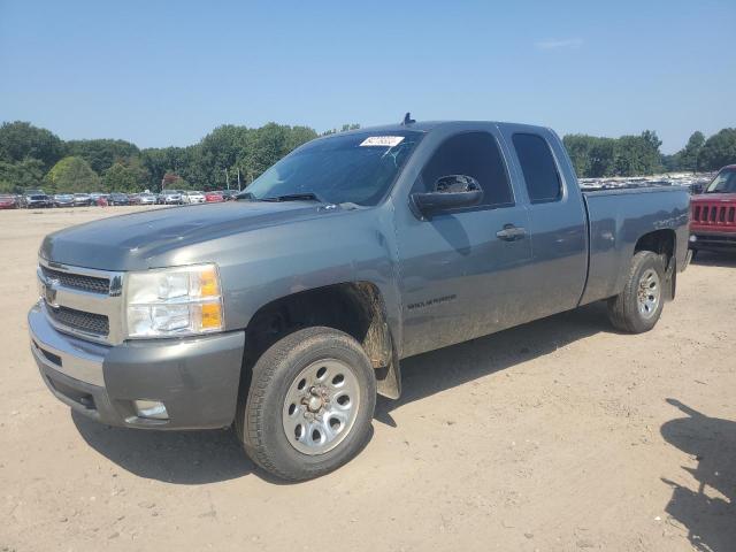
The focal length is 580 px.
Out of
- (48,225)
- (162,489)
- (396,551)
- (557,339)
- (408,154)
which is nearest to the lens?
(396,551)

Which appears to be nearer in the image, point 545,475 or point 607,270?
point 545,475

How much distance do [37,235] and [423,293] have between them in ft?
65.8

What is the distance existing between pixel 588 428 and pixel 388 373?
4.61 ft

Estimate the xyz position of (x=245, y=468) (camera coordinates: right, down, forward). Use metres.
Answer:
(-0.73, 1.15, 3.48)

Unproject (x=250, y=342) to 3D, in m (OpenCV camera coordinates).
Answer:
(-0.67, 0.38, 3.32)

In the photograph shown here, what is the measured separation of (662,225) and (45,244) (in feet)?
18.1

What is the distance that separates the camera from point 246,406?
306 cm

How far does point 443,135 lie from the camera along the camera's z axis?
4.10 metres

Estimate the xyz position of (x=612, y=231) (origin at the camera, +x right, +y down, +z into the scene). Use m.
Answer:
(2.20, -0.40, 5.23)

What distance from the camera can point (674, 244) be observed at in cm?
621

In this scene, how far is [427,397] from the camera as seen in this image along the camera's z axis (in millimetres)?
4457

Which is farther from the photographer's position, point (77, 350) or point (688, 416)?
point (688, 416)

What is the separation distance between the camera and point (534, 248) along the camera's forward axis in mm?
4398

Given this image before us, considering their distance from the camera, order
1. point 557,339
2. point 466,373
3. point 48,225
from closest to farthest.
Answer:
1. point 466,373
2. point 557,339
3. point 48,225

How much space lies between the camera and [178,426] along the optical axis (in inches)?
114

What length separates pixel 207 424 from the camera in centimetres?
296

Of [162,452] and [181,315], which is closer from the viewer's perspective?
[181,315]

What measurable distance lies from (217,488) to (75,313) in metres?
1.24

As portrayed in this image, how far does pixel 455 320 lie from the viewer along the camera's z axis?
13.0 ft

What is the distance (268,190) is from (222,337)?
1855 millimetres

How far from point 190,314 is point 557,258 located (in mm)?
2991

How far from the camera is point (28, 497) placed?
3.16m
